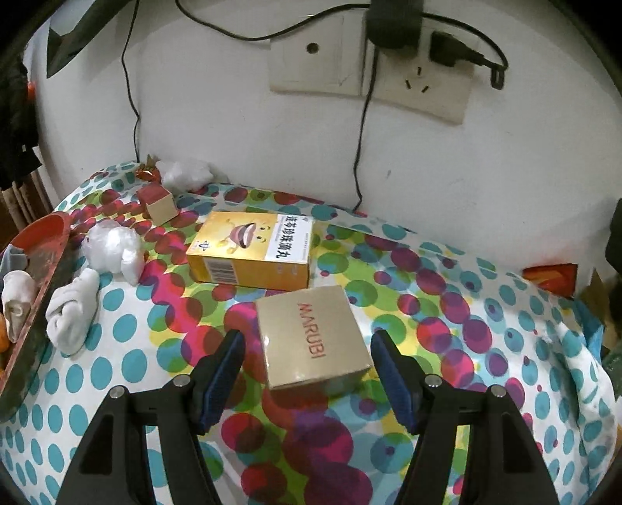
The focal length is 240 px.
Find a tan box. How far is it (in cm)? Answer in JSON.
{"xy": [311, 339], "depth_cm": 9.6}
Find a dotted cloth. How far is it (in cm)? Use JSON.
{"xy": [474, 323], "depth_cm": 14.7}
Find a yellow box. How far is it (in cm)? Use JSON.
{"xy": [251, 249], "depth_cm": 15.1}
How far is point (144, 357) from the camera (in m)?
0.122
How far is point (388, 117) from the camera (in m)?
0.159
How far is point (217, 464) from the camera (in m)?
0.086
